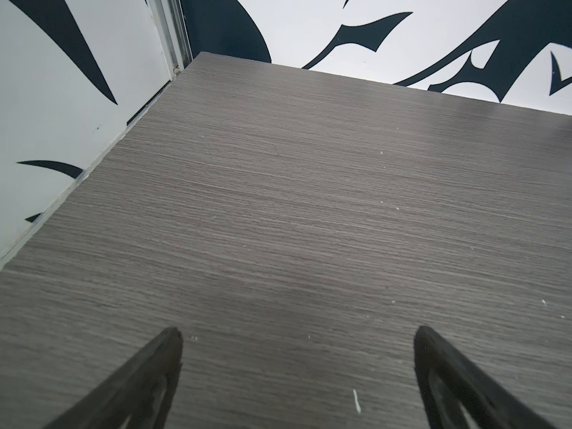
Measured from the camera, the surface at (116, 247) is 19 cm away.
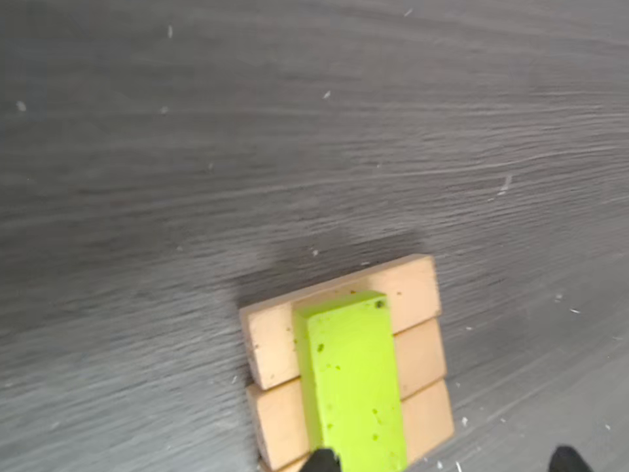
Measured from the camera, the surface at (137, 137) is 16 cm away.
